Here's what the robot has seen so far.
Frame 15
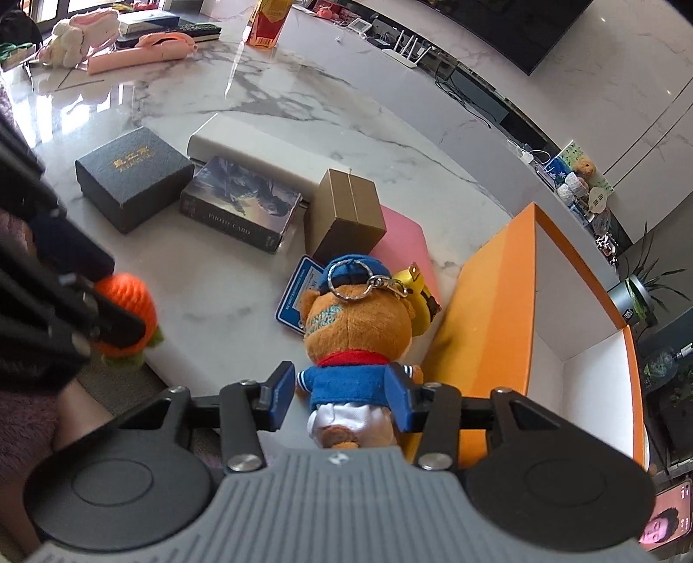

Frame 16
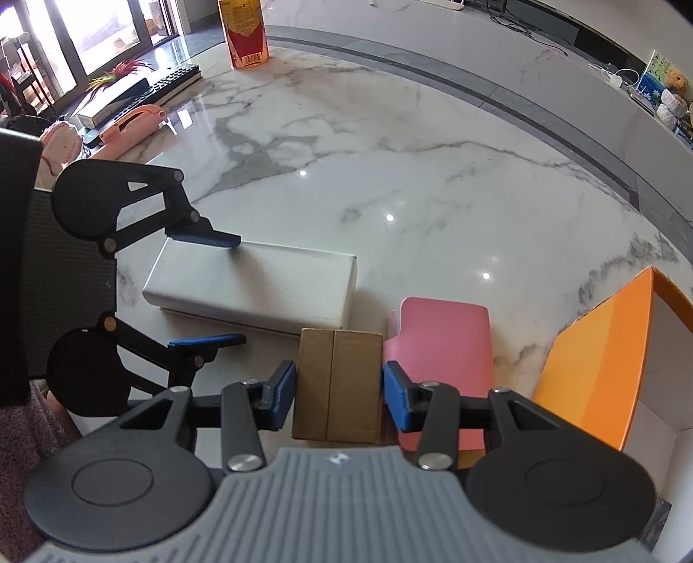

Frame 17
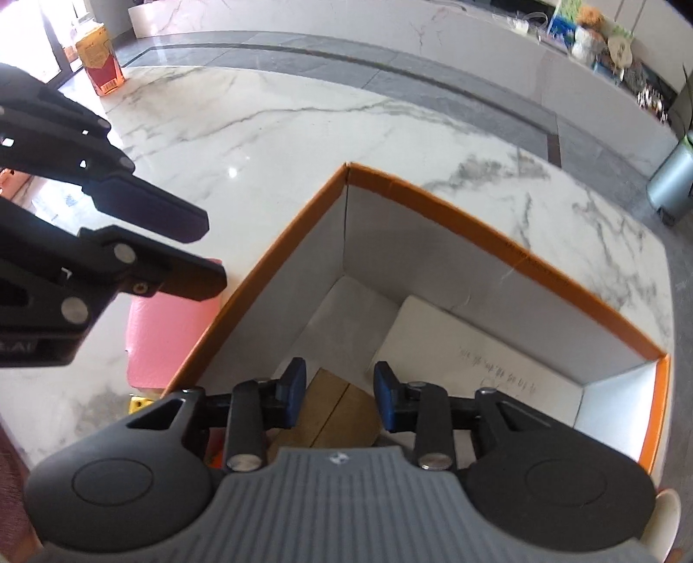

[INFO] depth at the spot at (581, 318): 13.6 cm
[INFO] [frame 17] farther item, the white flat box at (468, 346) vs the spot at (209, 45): the spot at (209, 45)
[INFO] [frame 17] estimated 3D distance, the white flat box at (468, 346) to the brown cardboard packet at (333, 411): 10.0 cm
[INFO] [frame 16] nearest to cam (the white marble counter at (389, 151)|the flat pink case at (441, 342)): the flat pink case
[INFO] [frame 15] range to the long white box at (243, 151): 25.4 cm
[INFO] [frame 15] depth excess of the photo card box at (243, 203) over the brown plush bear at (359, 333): 5.2 cm
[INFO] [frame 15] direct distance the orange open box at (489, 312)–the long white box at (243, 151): 23.5 cm
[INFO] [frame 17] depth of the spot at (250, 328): 14.0 cm
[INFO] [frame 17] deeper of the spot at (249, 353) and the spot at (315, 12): the spot at (315, 12)
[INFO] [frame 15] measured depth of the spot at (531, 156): 142.3 cm
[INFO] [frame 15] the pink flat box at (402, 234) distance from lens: 30.3 cm
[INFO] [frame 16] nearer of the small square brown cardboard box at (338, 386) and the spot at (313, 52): the small square brown cardboard box at (338, 386)
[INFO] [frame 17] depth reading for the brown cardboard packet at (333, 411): 14.2 cm
